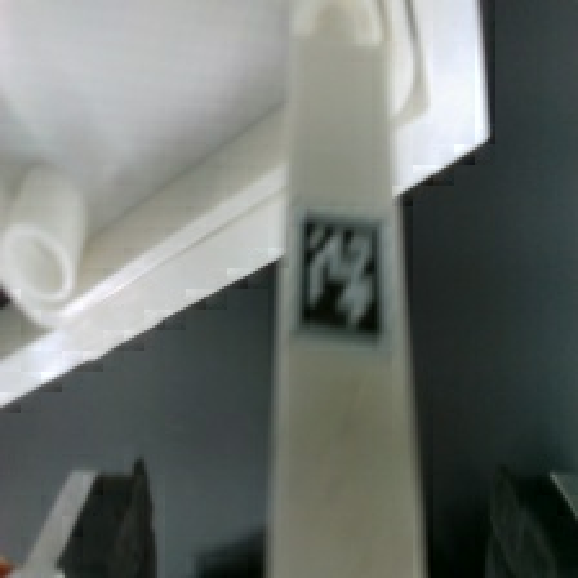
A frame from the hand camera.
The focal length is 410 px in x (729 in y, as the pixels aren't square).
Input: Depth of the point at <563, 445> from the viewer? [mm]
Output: 330 millimetres.
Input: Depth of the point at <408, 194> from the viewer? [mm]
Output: 218 millimetres.
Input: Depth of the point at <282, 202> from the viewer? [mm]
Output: 183 millimetres.
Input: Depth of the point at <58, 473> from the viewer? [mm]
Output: 367 millimetres.
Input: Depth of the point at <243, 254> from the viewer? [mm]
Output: 198 millimetres.
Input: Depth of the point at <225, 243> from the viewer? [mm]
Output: 195 millimetres.
